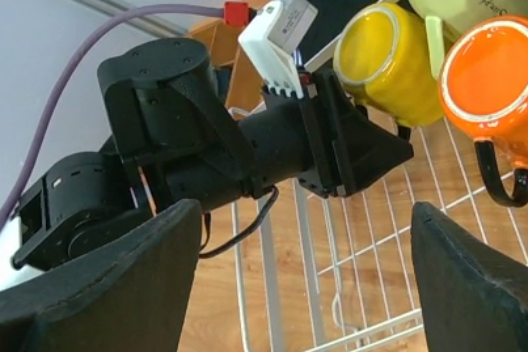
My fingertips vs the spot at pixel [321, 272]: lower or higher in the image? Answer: In the image, the fingertips appear higher than the spot at pixel [321, 272].
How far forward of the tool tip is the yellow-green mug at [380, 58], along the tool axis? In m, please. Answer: Roughly 0.235 m ahead of the tips.
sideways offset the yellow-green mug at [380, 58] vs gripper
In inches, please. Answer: Around 1.9 in to the right.
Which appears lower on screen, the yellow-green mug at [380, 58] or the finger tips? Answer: In the picture, the finger tips appear lower than the yellow-green mug at [380, 58].
